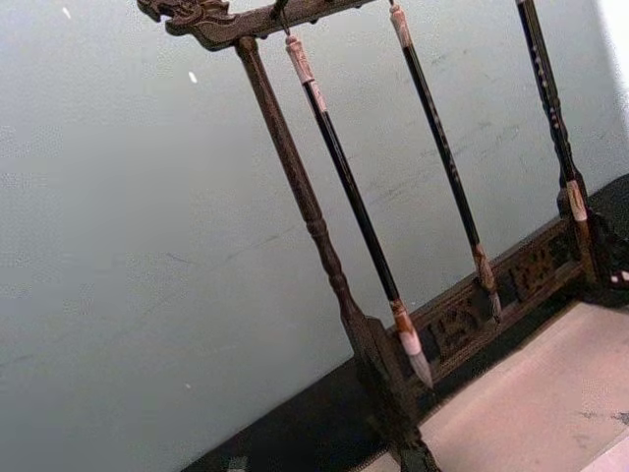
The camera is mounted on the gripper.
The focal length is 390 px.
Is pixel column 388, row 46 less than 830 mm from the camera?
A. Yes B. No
A
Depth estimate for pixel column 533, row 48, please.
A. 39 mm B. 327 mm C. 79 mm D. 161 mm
B
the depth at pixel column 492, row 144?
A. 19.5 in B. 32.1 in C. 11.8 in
A
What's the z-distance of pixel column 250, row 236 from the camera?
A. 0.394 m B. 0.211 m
A
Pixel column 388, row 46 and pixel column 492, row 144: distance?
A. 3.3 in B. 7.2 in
B
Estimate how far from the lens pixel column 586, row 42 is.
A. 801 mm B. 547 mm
B
